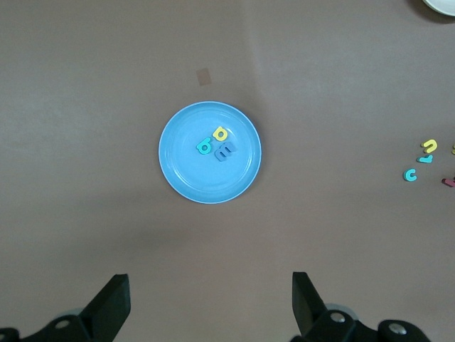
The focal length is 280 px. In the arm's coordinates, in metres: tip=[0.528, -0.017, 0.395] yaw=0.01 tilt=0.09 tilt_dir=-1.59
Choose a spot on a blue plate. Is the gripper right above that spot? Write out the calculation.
Blue plate: pixel (185, 179)
Where the gripper would land: (225, 170)
Gap right in the picture ≈ -0.081 m
Gap up in the picture ≈ -0.014 m
Picture right, in the arm's axes = (cos(yaw), sin(yaw)) = (cos(0.01), sin(0.01)) = (1.000, 0.010)
Picture up, in the arm's axes = (-sin(yaw), cos(yaw)) = (-0.010, 1.000)
Move = gap right · picture right + gap up · picture up = -0.081 · (1.000, 0.010) + (-0.014) · (-0.010, 1.000) = (-0.081, -0.015) m
Goal = tip + move = (0.528, -0.017) + (-0.081, -0.015) = (0.447, -0.032) m
Distance to move = √((-0.081)² + (-0.015)²) = 0.082 m
Lined up (within 0.02 m)? 0.082 ≥ 0.02, so no
